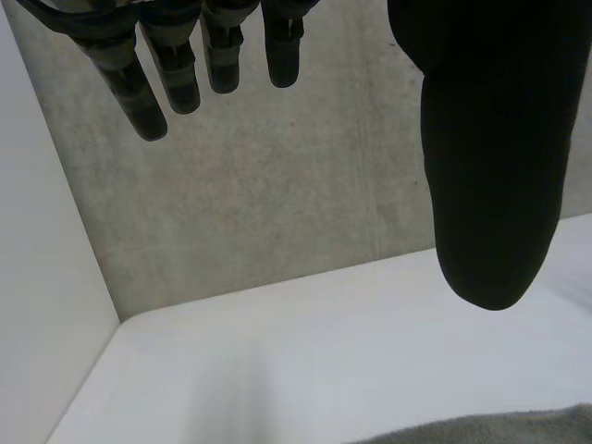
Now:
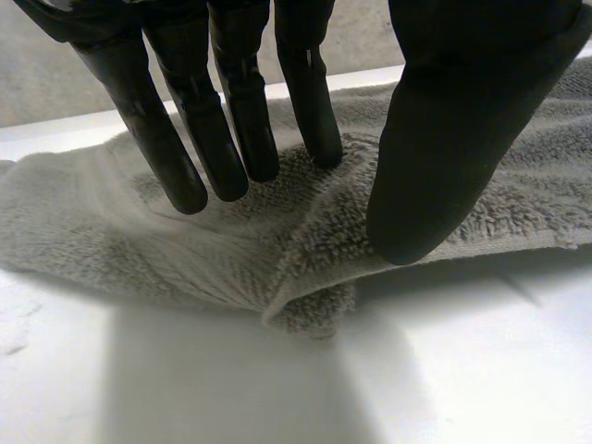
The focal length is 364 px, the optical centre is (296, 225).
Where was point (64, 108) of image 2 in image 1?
[199, 292]
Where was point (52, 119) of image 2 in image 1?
[189, 301]
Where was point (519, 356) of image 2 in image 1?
out of view
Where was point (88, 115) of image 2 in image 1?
[217, 298]
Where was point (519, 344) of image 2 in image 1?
out of view
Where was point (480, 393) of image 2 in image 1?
out of view
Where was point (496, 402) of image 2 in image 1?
out of view
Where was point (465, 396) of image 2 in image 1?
out of view
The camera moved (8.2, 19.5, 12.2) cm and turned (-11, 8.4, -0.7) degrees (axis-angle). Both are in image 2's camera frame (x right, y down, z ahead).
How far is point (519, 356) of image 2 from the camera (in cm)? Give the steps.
Same point in image 1: out of view, so can't triangulate
Estimated depth ≈ 16.4 cm
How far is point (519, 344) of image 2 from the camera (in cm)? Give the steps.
Same point in image 1: out of view, so can't triangulate
Estimated depth ≈ 16.9 cm
